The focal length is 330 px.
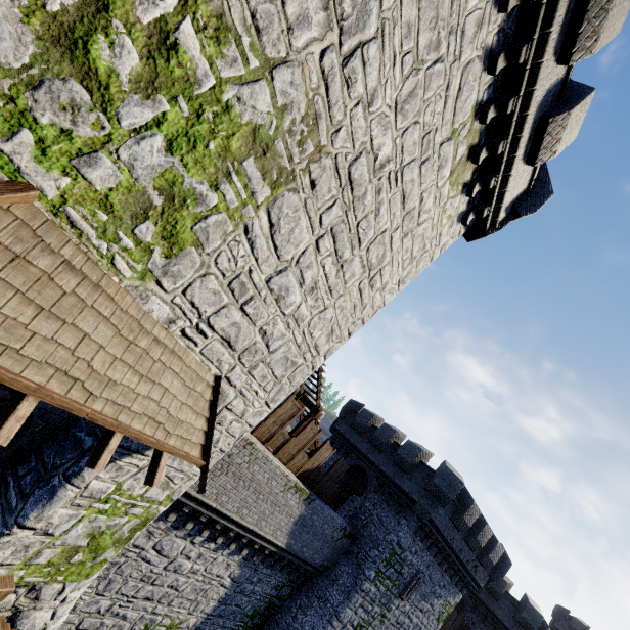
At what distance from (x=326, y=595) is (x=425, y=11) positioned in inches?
934

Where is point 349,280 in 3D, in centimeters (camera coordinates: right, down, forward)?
(80, -81, 767)

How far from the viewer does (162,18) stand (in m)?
3.11

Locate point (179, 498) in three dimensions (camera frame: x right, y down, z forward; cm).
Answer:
(-452, 612, 1091)

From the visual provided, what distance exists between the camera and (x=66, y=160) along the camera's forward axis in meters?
3.19

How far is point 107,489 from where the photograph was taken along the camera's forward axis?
19.8 feet

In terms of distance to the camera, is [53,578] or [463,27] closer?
[463,27]

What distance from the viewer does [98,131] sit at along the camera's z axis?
324 centimetres

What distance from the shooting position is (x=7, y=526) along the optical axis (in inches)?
192

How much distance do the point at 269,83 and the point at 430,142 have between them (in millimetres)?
4180

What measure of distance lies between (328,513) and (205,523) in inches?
269

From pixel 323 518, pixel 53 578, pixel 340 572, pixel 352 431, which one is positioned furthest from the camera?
pixel 352 431

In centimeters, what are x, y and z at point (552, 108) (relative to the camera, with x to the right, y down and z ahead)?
(626, -543, 864)

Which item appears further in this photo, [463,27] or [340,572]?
[340,572]

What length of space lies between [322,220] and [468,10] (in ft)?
14.2

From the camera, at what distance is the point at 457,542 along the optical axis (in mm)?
20597

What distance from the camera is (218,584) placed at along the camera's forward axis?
14481 millimetres

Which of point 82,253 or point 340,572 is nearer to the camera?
point 82,253

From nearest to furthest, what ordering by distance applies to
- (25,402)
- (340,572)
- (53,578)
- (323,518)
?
(25,402) < (53,578) < (323,518) < (340,572)

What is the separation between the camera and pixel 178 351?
529 centimetres

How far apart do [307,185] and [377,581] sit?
21874 mm

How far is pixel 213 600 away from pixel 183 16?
778 inches

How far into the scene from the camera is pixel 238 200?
4.67 metres
